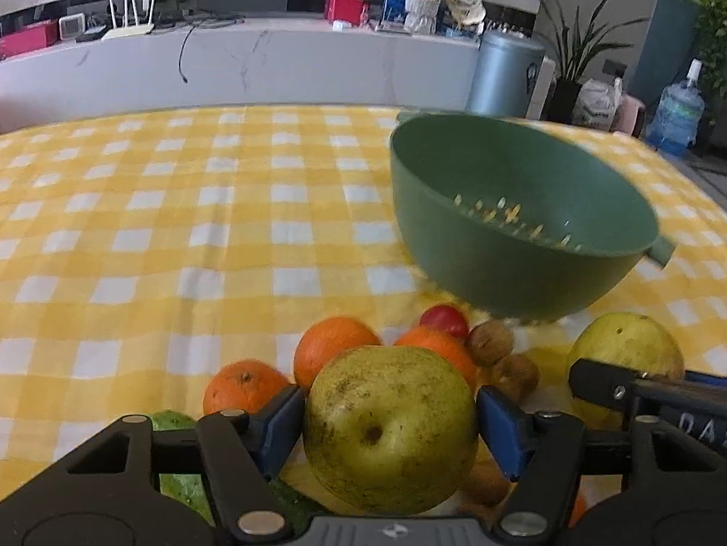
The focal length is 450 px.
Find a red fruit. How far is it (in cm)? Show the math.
Location: (454, 317)
Opposite edges: (426, 311), (469, 328)
Apparent size = √((469 − 426)² + (328 − 311)²) = 46 px
Real size ≈ 2.6 cm
Distance from the camera = focal length × real size ÷ apparent size = 450 × 2.6 ÷ 46 = 25.4 cm
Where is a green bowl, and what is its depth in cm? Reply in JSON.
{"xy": [454, 163], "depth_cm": 35.6}
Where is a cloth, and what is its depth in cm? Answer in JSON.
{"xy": [94, 266], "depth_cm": 26.0}
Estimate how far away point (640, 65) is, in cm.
205.2
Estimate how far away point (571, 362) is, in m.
0.212
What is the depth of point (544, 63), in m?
1.690
